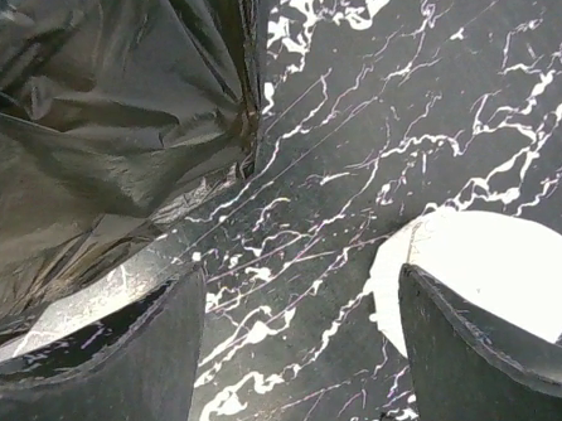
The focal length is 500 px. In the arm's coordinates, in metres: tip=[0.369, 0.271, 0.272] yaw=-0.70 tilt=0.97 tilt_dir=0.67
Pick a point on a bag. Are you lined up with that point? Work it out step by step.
Bag: pixel (66, 95)
Going straight down, the gripper lands at: (219, 260)
Gap right in the picture: about -0.065 m
Gap up in the picture: about 0.048 m
Picture right, in the arm's axes = (cos(yaw), sin(yaw)) = (cos(-0.70), sin(-0.70)) = (0.765, -0.644)
Picture up, in the arm's axes = (-sin(yaw), cos(yaw)) = (0.644, 0.765)
Move = gap right * picture right + gap up * picture up = -0.065 * (0.765, -0.644) + 0.048 * (0.644, 0.765) = (-0.019, 0.079) m
Goal = tip + move = (0.369, 0.271) + (-0.019, 0.079) = (0.350, 0.350) m
Distance to move = sqrt((-0.019)^2 + 0.079^2) = 0.081 m
Lined up (within 0.02 m)? 0.081 >= 0.02, so no
